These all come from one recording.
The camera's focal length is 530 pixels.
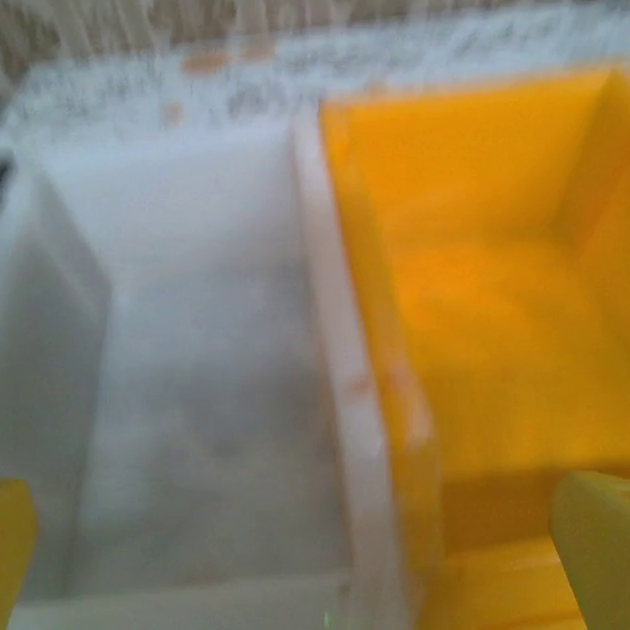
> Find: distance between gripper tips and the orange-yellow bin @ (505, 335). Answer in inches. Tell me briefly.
Approximately 6.2 inches.
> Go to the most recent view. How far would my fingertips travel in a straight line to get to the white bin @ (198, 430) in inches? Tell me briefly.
I'd put it at 4.9 inches.
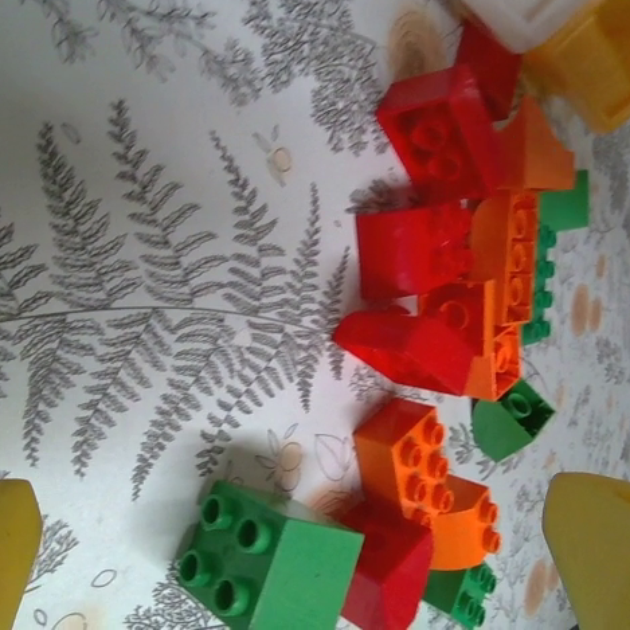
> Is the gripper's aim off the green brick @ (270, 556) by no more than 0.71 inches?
no
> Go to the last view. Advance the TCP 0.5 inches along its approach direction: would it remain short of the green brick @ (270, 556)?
yes
